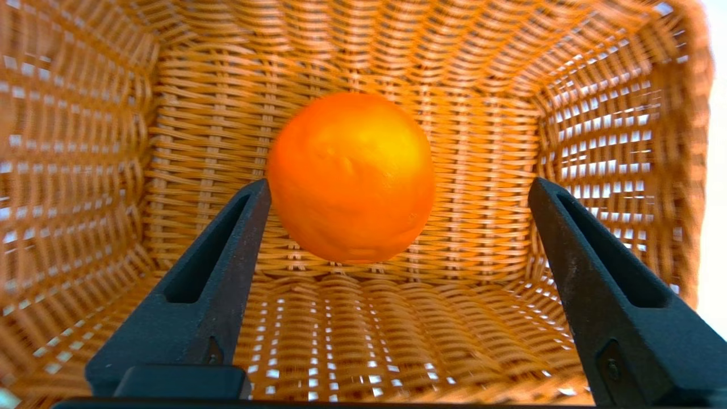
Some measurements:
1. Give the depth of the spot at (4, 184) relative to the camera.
119 millimeters
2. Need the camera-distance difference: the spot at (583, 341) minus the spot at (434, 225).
-128 millimeters
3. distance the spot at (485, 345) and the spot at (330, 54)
167 millimeters
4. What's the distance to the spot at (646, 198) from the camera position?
181 millimeters
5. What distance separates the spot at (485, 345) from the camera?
170 millimeters
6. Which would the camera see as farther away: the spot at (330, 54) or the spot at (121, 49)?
The spot at (330, 54)
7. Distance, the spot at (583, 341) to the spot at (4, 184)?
179 millimeters
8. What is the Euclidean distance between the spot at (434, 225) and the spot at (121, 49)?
179 millimeters
